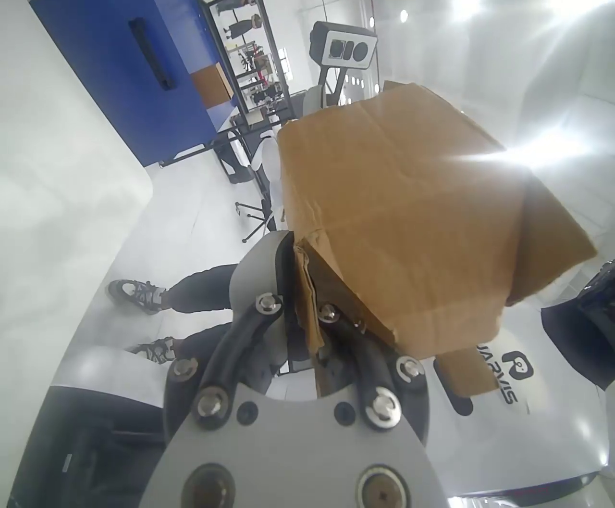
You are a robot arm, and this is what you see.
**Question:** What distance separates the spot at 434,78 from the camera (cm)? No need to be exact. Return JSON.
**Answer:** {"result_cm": 434}

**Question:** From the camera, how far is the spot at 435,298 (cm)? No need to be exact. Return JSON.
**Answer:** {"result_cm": 8}

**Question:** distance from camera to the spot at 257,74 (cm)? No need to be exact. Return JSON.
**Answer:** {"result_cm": 412}

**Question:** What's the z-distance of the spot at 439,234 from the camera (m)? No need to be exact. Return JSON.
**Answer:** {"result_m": 0.08}

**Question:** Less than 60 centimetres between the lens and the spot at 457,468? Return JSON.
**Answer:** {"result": true}

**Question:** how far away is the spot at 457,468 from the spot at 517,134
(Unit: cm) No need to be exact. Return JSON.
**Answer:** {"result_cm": 528}

